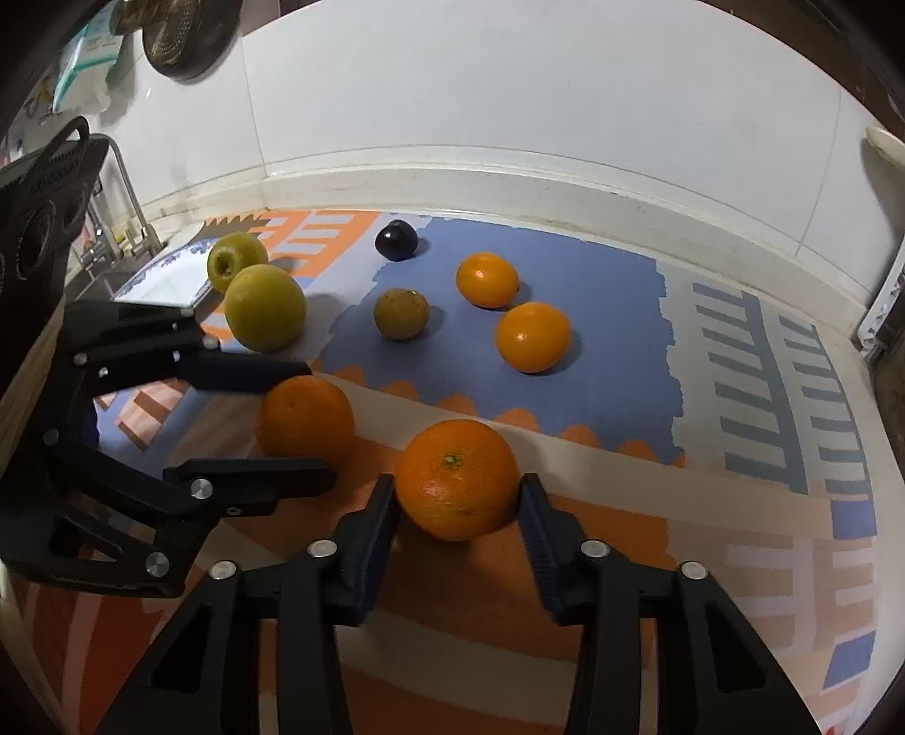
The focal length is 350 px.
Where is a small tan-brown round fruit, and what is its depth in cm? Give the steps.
Pixel: (400, 310)
Edges: (373, 311), (428, 318)
Size in the image = √((428 - 373)² + (318 - 311)²) = 55 px
Real size ≈ 2.8 cm
Depth = focal length · real size / size in the image = 350 · 2.8 / 55 = 17.8 cm
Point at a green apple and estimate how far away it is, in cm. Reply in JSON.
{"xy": [237, 251], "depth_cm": 19.4}
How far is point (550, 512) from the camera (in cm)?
9.3
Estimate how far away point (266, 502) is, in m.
0.093
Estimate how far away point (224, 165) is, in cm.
31.8
